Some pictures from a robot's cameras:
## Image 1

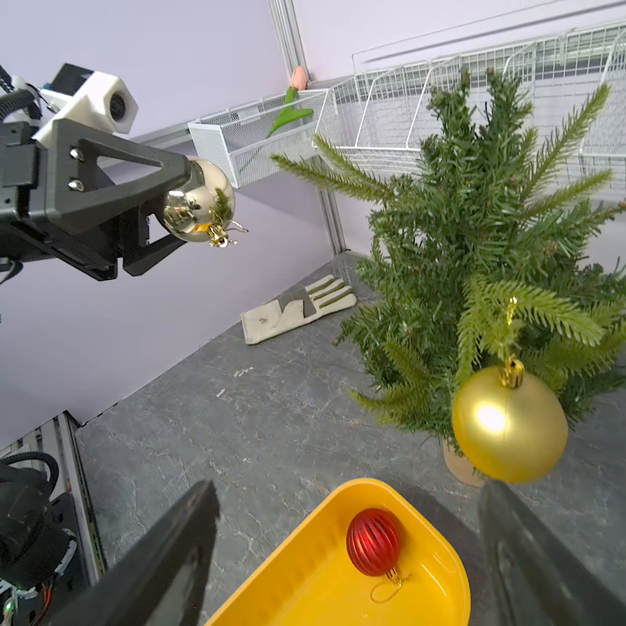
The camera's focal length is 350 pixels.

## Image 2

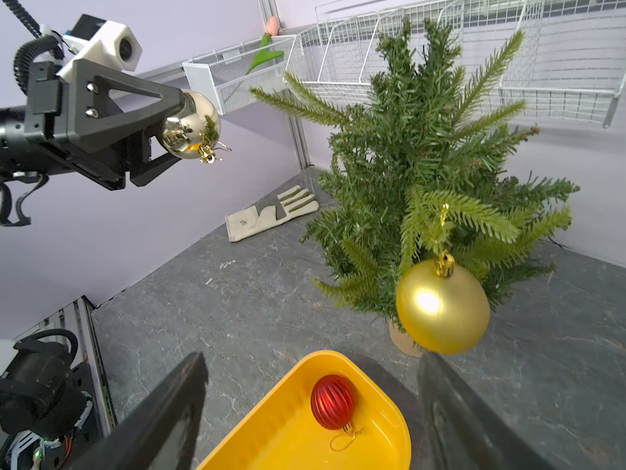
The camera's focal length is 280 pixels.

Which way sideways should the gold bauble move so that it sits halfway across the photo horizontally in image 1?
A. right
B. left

B.

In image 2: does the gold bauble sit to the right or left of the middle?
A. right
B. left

A.

